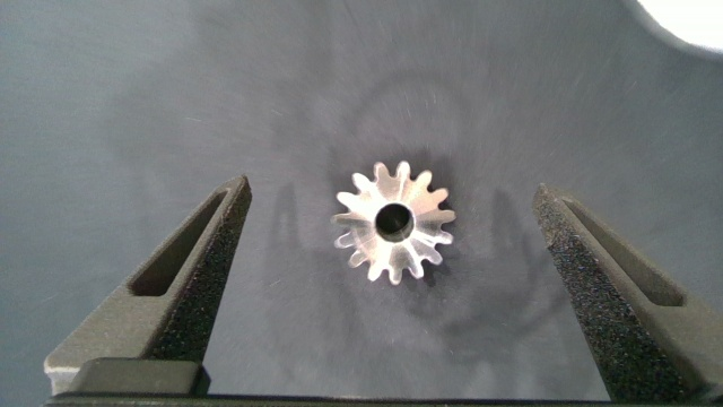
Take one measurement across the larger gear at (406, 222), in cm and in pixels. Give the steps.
Actual size ≈ 4.4 cm
Edges: (341, 225), (450, 220)
Apparent size = √((450 - 341)² + (225 - 220)²) = 109 px
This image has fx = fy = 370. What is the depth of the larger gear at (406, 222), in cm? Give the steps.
Distance from the camera = focal length × actual size / apparent size = 370 × 4.4 / 109 = 14.9 cm
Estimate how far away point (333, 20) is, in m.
0.173
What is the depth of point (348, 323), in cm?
18.5
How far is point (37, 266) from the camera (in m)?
0.188
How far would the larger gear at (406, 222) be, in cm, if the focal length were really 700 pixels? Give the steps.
Distance from the camera = focal length × actual size / apparent size = 700 × 4.4 / 109 = 28.3 cm
